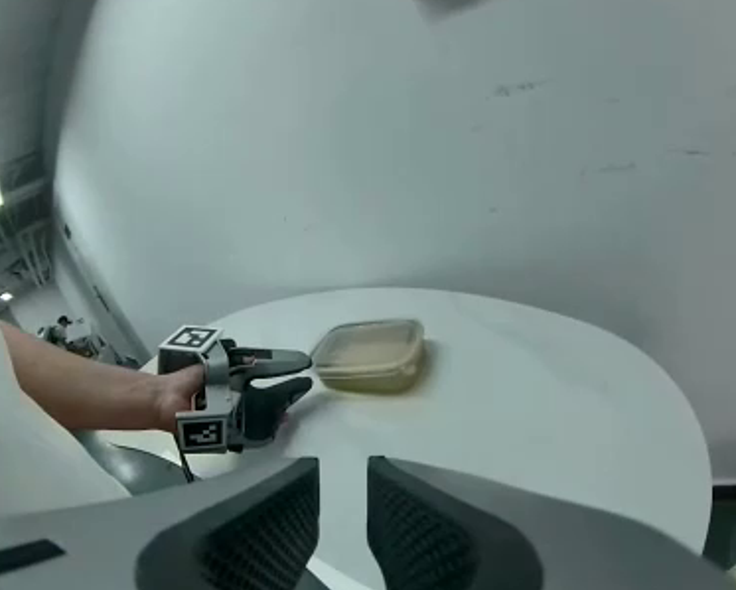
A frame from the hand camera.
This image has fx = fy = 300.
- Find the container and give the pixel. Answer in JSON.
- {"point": [369, 354]}
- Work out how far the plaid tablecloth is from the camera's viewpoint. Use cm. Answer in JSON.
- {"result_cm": null}
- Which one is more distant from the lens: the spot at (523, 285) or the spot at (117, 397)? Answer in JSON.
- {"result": "spot at (523, 285)"}
